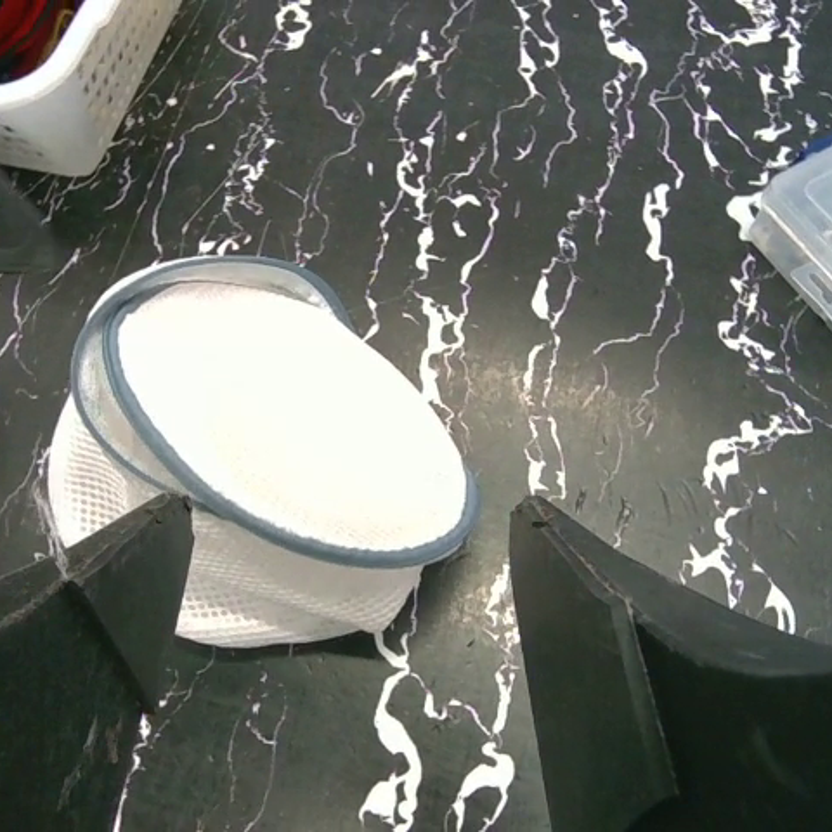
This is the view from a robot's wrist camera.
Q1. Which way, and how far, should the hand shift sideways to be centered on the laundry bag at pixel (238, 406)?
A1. 45 mm left

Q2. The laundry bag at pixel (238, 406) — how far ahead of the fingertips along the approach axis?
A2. 101 mm

